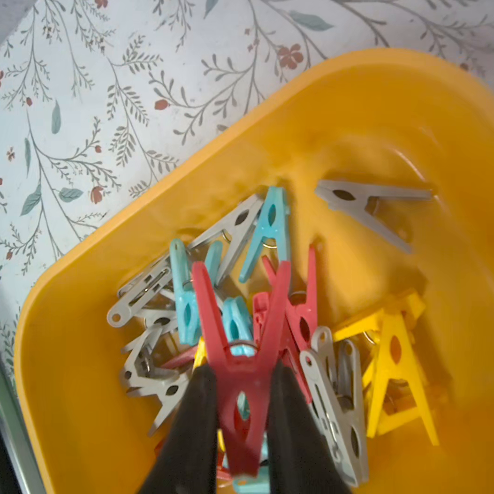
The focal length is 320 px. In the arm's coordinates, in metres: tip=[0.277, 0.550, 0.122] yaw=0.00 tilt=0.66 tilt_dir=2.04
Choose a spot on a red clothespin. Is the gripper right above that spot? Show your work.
Red clothespin: pixel (241, 370)
Going straight down, the gripper lands at: (243, 387)
Offset right in the image ≈ 0.003 m
Offset up in the image ≈ 0.008 m
Image right, in the arm's axes = (cos(yaw), sin(yaw)) = (cos(0.00), sin(0.00)) = (1.000, 0.000)
Image up, in the arm's axes = (-sin(yaw), cos(yaw)) = (0.000, 1.000)
Move = offset right * image right + offset up * image up = 0.003 * (1.000, 0.000) + 0.008 * (0.000, 1.000) = (0.003, 0.008) m
Goal = tip + move = (0.277, 0.550) + (0.003, 0.008) = (0.280, 0.558) m
Length of the move = sqrt(0.003^2 + 0.008^2) = 0.009 m
Lined up (within 0.02 m)? 0.009 < 0.02, so yes
